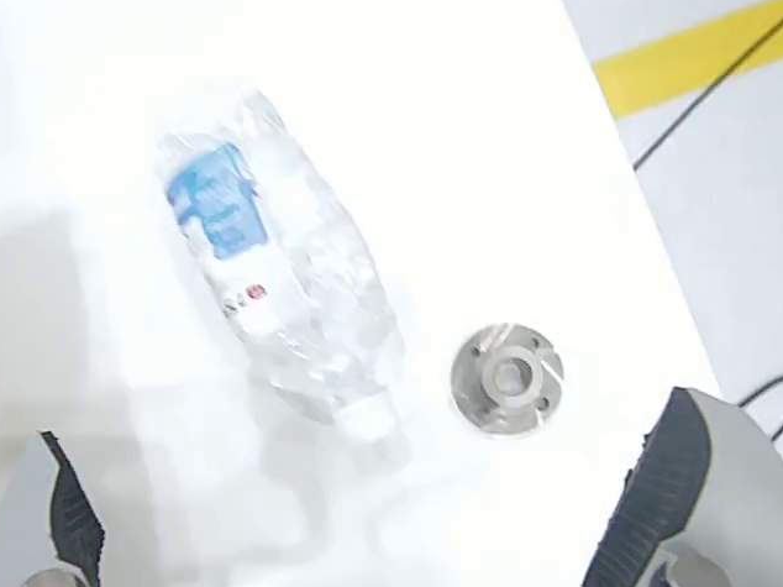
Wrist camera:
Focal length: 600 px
The horizontal direction the plastic bottle seen at 277,273 must move in the image to reach the round metal fitting seen at 506,377 is right.
The plastic bottle seen at 277,273 is the target; the vertical direction the round metal fitting seen at 506,377 needs to travel in the image is up.
